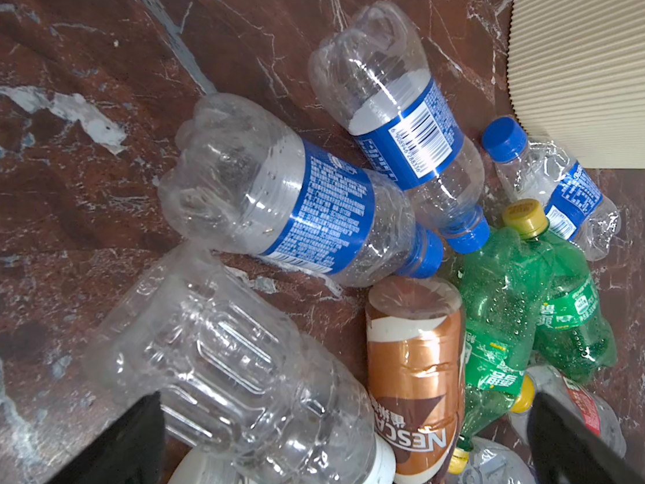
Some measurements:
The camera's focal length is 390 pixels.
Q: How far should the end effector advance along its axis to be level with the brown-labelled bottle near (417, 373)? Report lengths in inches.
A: 3.5 inches
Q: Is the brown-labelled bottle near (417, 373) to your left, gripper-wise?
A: no
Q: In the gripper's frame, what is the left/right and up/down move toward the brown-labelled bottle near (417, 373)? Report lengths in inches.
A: right 1.6 inches, down 3.5 inches
